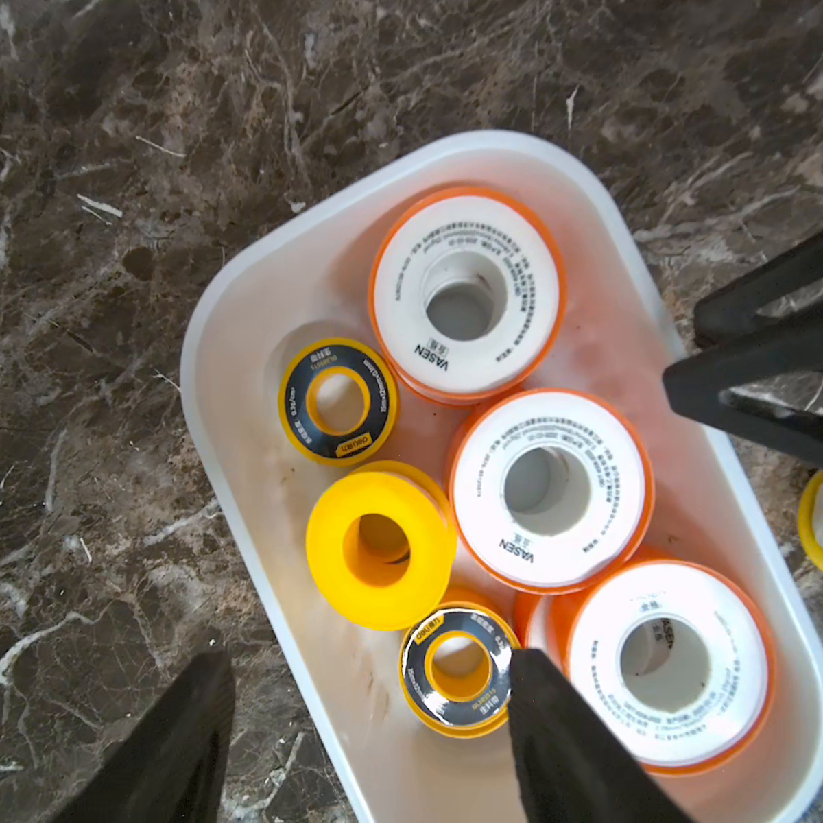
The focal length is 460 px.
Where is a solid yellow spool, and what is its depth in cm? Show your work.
Pixel: (383, 587)
Edges: (307, 528), (452, 560)
Size in the image = √((452 − 307)² + (560 − 528)²) = 148 px
True size ≈ 5.8 cm
Depth = focal length × true size ÷ size in the image = 460 × 5.8 ÷ 148 = 18.0 cm
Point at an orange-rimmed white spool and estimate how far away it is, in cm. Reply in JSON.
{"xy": [466, 284], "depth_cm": 19.1}
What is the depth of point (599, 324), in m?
0.174
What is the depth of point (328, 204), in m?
0.161
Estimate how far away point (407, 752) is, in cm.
20.0
